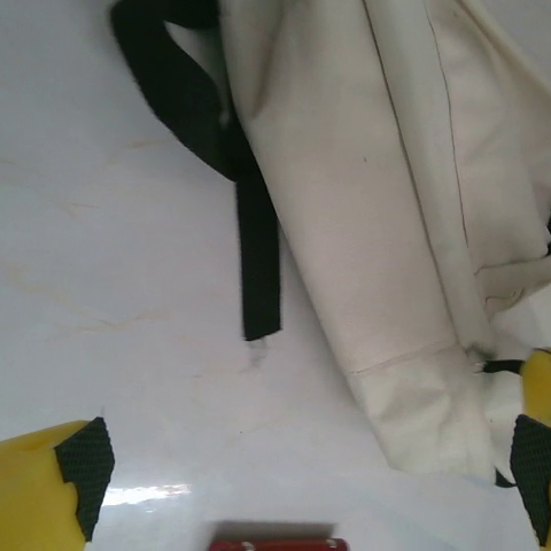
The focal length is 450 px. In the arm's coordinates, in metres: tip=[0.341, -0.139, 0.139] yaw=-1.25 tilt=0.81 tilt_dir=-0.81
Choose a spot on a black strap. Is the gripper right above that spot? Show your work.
Black strap: at (180, 92)
Spot straight below the gripper: (101, 333)
Gap right in the image ≈ 0.028 m
Gap up in the image ≈ 0.094 m
Image right, in the arm's axes = (cos(yaw), sin(yaw)) = (cos(-1.25), sin(-1.25)) = (0.315, -0.949)
Image up, in the arm's axes = (-sin(yaw), cos(yaw)) = (0.949, 0.315)
Move = gap right × image right + gap up × image up = 0.028 × (0.315, -0.949) + 0.094 × (0.949, 0.315) = (0.098, 0.003) m
Target = tip + move = (0.341, -0.139) + (0.098, 0.003) = (0.439, -0.136) m
Distance to move = √(0.098² + 0.003²) = 0.098 m
Lined up (within 0.02 m)? 0.098 ≥ 0.02, so no
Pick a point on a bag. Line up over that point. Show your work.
Bag: at (425, 137)
Spot straight below the gripper: (101, 333)
Gap right in the image ≈ 0.104 m
Gap up in the image ≈ 0.077 m
Image right, in the arm's axes = (cos(yaw), sin(yaw)) = (cos(-1.25), sin(-1.25)) = (0.315, -0.949)
Image up, in the arm's axes = (-sin(yaw), cos(yaw)) = (0.949, 0.315)
Move = gap right × image right + gap up × image up = 0.104 × (0.315, -0.949) + 0.077 × (0.949, 0.315) = (0.106, -0.074) m
Target = tip + move = (0.341, -0.139) + (0.106, -0.074) = (0.447, -0.213) m
Distance to move = √(0.106² + (-0.074)²) = 0.129 m
Already lined up (within 0.02 m)? 0.129 ≥ 0.02, so no
